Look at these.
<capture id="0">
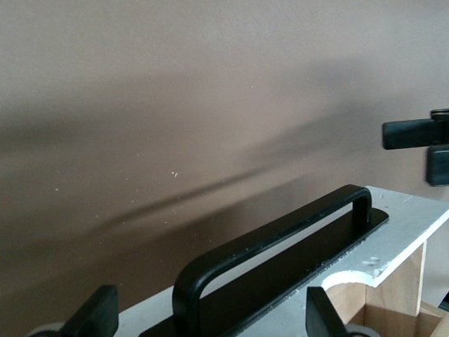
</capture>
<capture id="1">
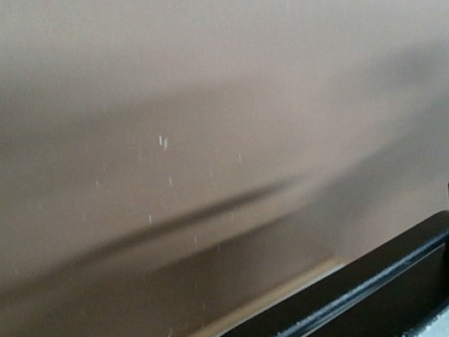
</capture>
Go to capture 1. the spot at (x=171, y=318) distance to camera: 32.3 centimetres
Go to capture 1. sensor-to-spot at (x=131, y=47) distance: 26.1 centimetres
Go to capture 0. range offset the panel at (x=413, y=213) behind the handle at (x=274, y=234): 7.1 centimetres
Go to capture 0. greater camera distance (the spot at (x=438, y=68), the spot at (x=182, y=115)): The spot at (x=438, y=68)
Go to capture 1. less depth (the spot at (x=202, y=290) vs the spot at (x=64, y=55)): The spot at (x=64, y=55)
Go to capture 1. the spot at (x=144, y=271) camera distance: 29.9 centimetres
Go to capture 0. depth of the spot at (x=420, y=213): 25.2 centimetres
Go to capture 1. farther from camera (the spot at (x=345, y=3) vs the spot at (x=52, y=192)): The spot at (x=345, y=3)
